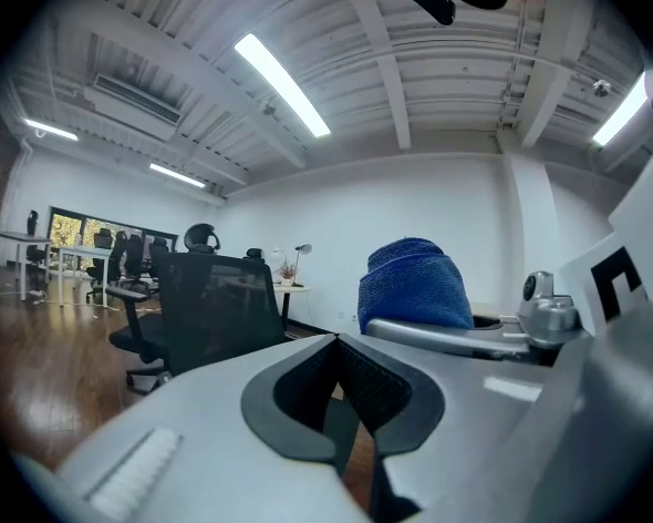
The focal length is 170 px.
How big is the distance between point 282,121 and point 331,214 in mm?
1610

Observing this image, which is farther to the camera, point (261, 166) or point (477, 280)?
point (261, 166)

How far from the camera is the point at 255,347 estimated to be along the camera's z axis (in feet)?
1.921

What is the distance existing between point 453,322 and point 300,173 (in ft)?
10.453

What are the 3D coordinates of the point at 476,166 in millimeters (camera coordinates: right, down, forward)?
(1983, -1241, 1557)

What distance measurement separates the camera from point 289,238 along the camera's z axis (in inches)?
110.12

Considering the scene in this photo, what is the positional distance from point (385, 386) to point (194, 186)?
16.400 ft

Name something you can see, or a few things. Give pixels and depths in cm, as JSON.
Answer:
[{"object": "chair", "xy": [216, 308], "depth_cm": 50.3}]

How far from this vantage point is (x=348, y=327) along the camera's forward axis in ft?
7.261

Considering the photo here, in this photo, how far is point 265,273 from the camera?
0.764m

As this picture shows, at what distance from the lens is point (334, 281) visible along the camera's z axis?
2368 millimetres

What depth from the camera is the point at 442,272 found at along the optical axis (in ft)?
0.357

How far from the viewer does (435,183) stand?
182.4 cm

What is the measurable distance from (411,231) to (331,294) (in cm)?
137.6

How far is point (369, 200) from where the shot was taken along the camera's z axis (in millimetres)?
2236

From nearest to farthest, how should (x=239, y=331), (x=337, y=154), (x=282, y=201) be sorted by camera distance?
1. (x=239, y=331)
2. (x=337, y=154)
3. (x=282, y=201)

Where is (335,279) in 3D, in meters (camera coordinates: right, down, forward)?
(0.133, 0.260, 2.366)

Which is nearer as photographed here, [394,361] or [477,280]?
[394,361]
